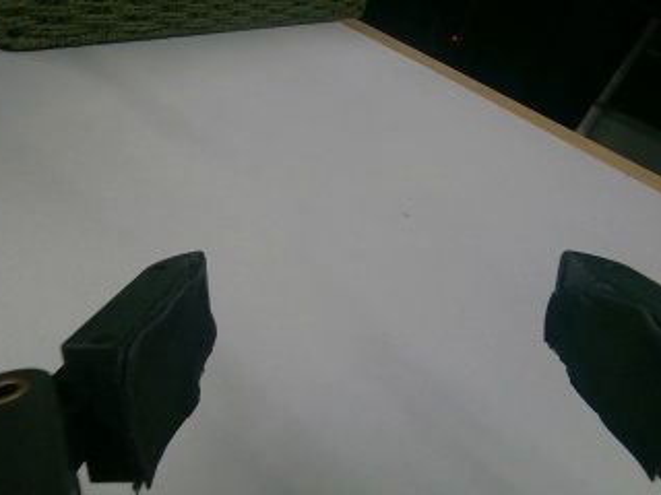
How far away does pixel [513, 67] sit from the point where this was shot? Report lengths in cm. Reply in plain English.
Pixel [513, 67] appears at a camera distance of 160.9 cm.
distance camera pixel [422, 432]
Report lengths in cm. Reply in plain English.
Measured from the camera, pixel [422, 432] is 16.1 cm away.
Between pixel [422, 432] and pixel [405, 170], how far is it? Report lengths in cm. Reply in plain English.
The Euclidean distance from pixel [405, 170] to pixel [422, 432] measures 17.8 cm.
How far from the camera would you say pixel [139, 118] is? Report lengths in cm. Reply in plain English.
The image puts pixel [139, 118] at a depth of 26.8 cm.
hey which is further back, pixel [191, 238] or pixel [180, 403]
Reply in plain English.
Between pixel [191, 238] and pixel [180, 403], the object deeper in the scene is pixel [191, 238].
